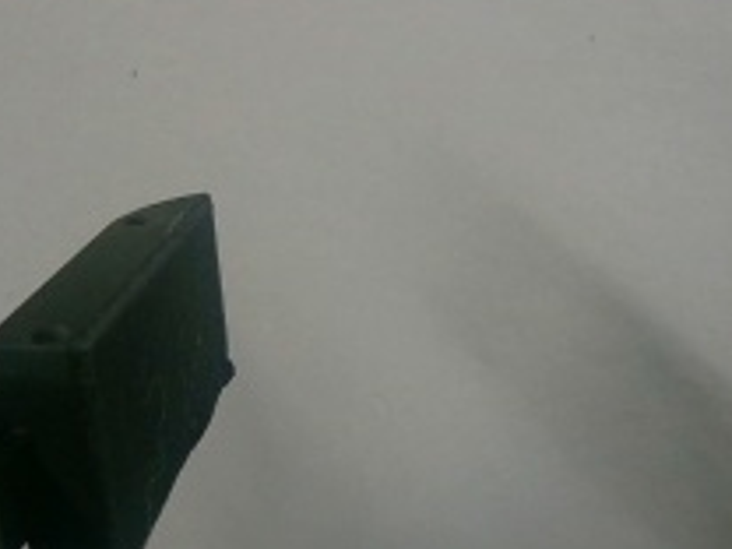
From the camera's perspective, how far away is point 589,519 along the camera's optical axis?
125mm

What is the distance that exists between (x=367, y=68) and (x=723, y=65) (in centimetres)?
7.6

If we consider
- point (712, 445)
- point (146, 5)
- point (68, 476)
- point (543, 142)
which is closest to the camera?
point (68, 476)

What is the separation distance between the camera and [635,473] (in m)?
0.12

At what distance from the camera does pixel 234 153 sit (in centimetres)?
17.7

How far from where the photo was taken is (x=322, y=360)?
0.15 meters

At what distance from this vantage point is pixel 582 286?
0.14m

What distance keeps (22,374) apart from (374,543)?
81 millimetres

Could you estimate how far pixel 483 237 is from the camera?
150 millimetres

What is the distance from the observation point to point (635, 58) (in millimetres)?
154

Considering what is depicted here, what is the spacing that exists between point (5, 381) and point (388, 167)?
0.341 ft

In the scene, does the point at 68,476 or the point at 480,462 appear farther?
the point at 480,462

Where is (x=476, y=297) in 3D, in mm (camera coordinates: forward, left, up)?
(146, -21, -4)

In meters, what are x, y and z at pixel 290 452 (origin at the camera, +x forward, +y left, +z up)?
(0.146, 0.014, -0.033)

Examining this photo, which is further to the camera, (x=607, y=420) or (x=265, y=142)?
(x=265, y=142)

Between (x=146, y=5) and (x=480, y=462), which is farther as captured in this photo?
(x=146, y=5)

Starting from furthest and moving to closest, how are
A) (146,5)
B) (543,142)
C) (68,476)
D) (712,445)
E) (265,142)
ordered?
(146,5)
(265,142)
(543,142)
(712,445)
(68,476)

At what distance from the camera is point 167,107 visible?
189 millimetres

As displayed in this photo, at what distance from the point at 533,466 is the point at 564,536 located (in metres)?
0.01

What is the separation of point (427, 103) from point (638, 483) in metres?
0.09

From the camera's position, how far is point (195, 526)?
0.482 ft

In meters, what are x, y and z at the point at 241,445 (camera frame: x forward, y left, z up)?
(0.150, 0.023, -0.033)

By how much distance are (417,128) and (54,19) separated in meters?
0.11
